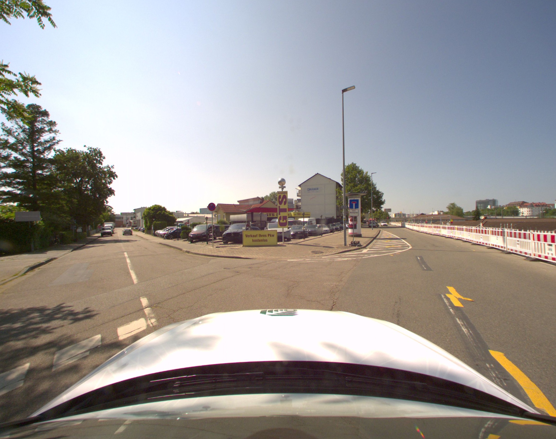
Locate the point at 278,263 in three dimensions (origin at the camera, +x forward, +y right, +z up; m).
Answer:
(9.43, 0.04, -1.83)

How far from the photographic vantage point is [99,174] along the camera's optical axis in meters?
33.4

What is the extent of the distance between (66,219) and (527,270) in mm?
36030

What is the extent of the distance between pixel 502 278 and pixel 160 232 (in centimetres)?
4188

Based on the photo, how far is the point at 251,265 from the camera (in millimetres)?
8977

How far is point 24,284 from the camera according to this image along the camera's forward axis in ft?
21.6

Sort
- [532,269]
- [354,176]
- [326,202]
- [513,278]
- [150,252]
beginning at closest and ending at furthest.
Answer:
[513,278] < [532,269] < [150,252] < [354,176] < [326,202]

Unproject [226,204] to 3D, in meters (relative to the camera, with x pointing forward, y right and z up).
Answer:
(56.38, -12.78, 3.53)

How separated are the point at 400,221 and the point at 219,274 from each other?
233 ft

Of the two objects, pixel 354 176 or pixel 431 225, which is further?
pixel 354 176

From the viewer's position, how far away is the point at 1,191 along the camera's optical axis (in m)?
23.6

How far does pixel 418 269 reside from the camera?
716 cm

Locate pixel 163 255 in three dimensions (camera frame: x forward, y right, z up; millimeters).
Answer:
(12867, -6544, -2045)

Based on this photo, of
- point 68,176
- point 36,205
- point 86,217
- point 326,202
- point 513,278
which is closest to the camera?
point 513,278

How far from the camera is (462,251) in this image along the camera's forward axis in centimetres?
1130

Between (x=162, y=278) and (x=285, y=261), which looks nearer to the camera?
(x=162, y=278)

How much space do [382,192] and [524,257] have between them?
57.1 metres

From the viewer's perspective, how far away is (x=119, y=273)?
776 centimetres

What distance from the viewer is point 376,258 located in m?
9.93

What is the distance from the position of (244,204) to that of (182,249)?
44097 millimetres

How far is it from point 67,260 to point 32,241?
318 inches

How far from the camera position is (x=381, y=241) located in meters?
18.2

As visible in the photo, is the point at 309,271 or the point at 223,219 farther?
the point at 223,219
